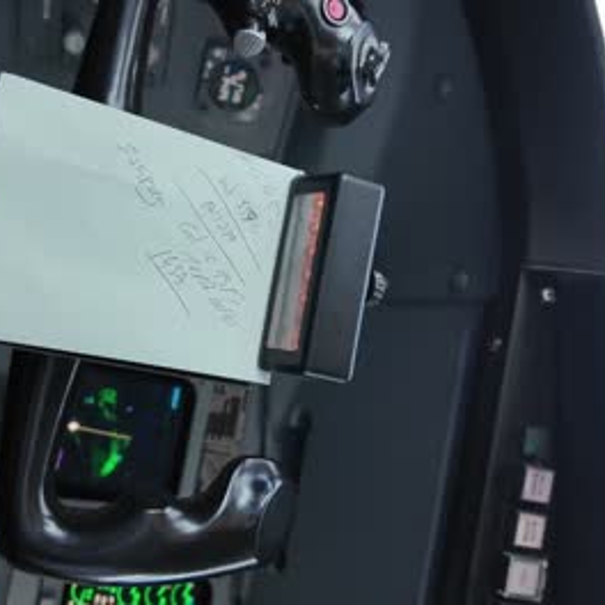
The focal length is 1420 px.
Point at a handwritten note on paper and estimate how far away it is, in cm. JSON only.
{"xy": [120, 237], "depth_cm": 83.8}
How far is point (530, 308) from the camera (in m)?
1.199
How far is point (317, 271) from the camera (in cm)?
86.5
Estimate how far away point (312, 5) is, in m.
0.904
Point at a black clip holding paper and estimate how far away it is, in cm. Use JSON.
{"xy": [321, 276], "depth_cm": 86.0}
